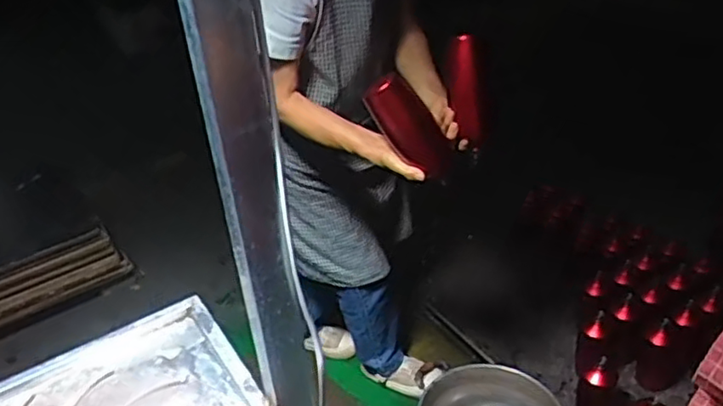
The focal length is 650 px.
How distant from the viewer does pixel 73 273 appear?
2069 millimetres

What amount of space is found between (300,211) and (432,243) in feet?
1.697

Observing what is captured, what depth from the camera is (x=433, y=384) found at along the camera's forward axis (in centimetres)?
154.6

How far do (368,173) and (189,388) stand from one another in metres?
0.698

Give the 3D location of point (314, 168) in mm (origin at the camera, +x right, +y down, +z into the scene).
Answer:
(-101, -74, 1390)

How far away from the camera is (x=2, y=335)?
205.8 centimetres

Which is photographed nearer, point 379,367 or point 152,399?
point 152,399

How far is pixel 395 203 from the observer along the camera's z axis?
1.672m

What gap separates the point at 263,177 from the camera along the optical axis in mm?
699

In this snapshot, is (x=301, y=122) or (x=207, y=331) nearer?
(x=207, y=331)

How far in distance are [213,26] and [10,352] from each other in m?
1.918

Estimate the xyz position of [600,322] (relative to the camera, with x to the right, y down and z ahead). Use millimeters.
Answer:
(575, 287, 1555)

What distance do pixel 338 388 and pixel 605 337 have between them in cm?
69.6

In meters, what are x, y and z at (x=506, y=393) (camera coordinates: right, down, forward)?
(0.351, 0.462, 1.564)

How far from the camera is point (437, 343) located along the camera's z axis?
5.893ft

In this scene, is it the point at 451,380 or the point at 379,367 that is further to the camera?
the point at 379,367

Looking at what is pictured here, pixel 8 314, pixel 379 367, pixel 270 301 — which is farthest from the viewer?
pixel 8 314

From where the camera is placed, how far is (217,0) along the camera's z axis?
0.588 metres

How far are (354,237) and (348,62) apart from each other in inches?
17.71

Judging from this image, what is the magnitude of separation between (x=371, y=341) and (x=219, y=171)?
107.5 cm

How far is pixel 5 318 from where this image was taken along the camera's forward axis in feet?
6.658

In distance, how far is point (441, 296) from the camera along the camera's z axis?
1.942 meters

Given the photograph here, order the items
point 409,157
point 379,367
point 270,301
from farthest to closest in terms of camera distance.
1. point 379,367
2. point 409,157
3. point 270,301
